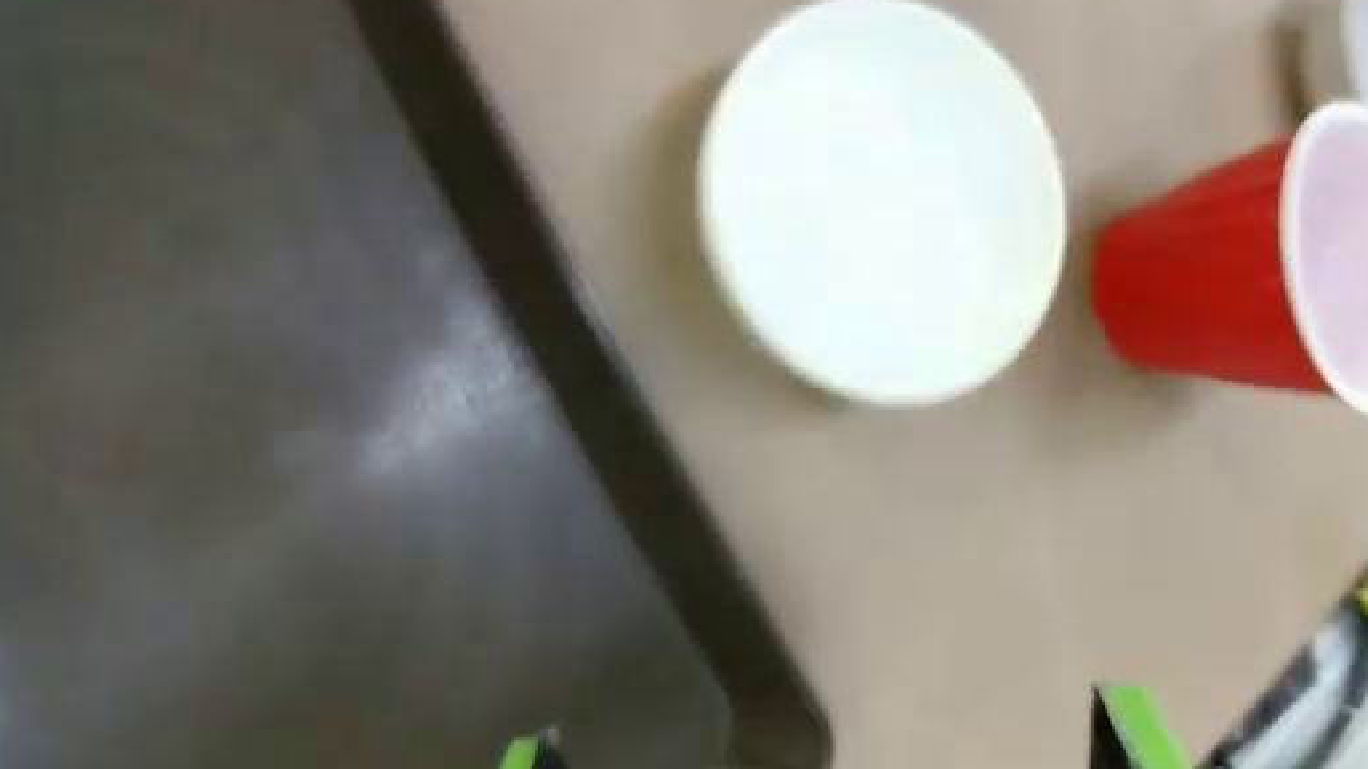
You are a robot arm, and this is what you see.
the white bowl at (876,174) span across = 0.112 m
